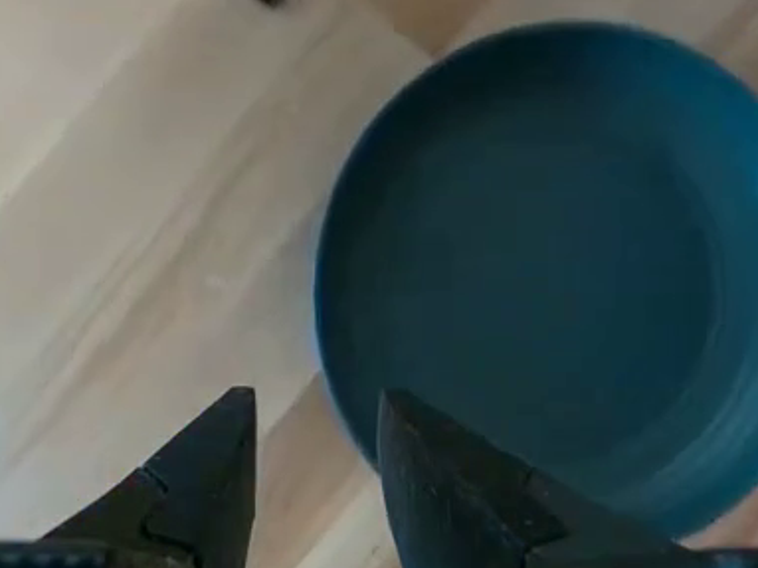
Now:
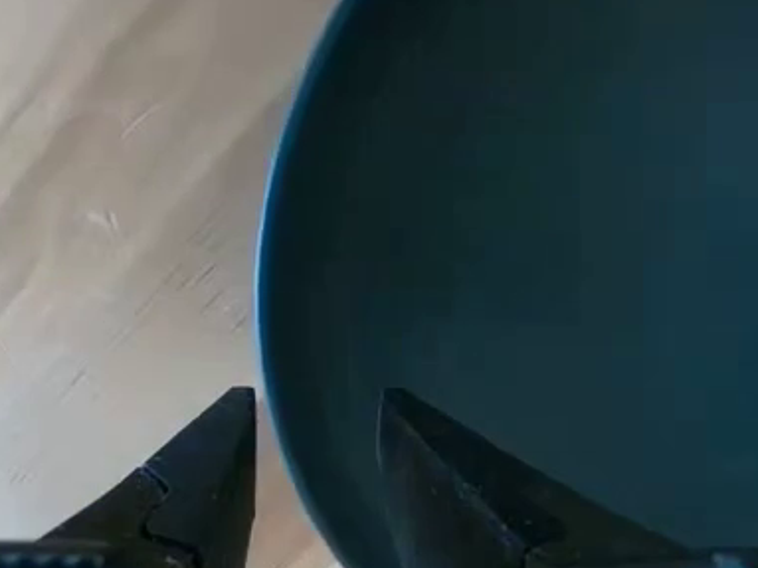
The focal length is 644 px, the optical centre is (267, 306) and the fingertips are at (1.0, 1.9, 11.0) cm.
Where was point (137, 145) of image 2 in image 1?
[234, 235]
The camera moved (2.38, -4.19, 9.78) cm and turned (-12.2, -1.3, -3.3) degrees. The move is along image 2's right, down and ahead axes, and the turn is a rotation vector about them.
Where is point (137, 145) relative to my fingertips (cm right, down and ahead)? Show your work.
Match in image 1: (234, 235)
Lens distortion: small
Without the rotation = (234, 235) rotated by (12.2, 1.3, 3.3) degrees = (256, 89)
Shift in x = 256 − 137 = 119 px
Pixels from centre = 256 − 267 = -11 px
Depth = (focal length × move right − pixels from centre × move ahead) / shift = (644 × 2.38 − (-11) × 9.78) / 119 = (1532.72 − (-107.58)) / 119 = 1640.3 / 119 = 13.8 cm
Right of the camera = (x − centre x) × depth / focal length = (137 − 267) × 13.8 / 644 = -2.8 cm
Down from the camera = (y − centre y) × depth / focal length = (145 − 306) × 13.8 / 644 = -3.5 cm
Offset = (right, down, depth) − fingertips = (-2.8, -3.5, 13.8) − (1.0, 1.9, 11.0) = (-3.8, -5.4, 2.8) cm
Between the fingers? no
